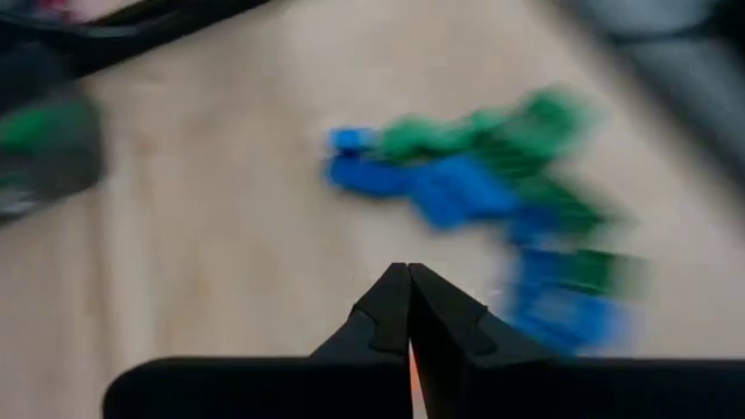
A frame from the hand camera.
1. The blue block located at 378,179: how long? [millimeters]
Around 76 mm long.
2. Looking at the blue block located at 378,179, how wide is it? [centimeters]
I'd put it at 3.0 cm.
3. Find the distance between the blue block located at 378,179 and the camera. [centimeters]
Estimated at 33.1 cm.
